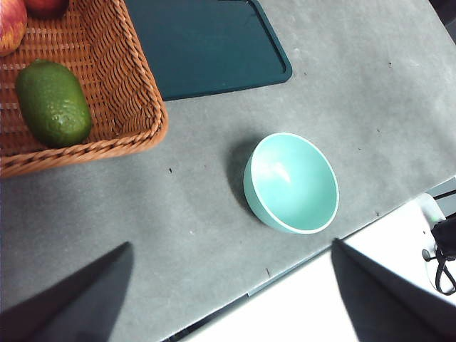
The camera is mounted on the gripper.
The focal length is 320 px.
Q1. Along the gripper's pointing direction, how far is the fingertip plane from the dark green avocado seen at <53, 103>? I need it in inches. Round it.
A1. 6 in

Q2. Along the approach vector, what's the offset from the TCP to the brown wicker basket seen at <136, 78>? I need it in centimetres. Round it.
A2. 23 cm

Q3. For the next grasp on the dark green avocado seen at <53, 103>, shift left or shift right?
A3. left

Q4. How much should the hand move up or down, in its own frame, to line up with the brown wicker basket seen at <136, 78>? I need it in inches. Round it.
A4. up by 2 in

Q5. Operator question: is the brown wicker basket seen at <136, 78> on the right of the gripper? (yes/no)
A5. no

